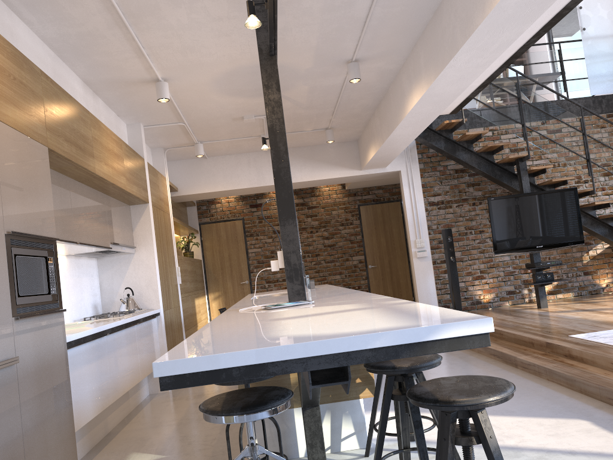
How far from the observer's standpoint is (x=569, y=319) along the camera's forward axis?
573 centimetres

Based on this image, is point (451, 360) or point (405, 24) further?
point (451, 360)

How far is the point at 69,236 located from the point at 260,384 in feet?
6.06

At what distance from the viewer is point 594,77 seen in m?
7.98

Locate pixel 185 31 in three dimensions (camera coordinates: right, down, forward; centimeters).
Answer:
(-86, -147, 378)

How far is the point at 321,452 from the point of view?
2899mm

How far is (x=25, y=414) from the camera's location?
8.24ft

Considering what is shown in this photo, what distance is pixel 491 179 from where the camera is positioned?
742 centimetres

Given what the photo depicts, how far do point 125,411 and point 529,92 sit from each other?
6.12m

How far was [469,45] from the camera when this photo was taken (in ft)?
11.5

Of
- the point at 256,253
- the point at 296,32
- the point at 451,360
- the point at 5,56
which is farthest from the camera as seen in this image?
the point at 256,253

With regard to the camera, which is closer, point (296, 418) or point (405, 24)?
point (296, 418)

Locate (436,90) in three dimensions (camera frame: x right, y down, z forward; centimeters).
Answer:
(108, -123, 441)

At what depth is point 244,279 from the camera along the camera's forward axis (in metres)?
9.29

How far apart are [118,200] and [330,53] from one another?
249 centimetres

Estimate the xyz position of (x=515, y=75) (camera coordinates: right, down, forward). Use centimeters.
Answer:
(318, -248, 809)

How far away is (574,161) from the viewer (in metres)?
6.93

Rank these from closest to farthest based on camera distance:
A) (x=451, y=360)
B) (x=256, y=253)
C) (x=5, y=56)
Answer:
(x=5, y=56)
(x=451, y=360)
(x=256, y=253)

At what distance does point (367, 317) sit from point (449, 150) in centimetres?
616

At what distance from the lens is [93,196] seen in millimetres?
4495

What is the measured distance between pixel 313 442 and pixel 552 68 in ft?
24.3

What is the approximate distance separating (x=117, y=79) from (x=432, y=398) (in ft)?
12.8

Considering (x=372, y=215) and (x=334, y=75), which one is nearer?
(x=334, y=75)
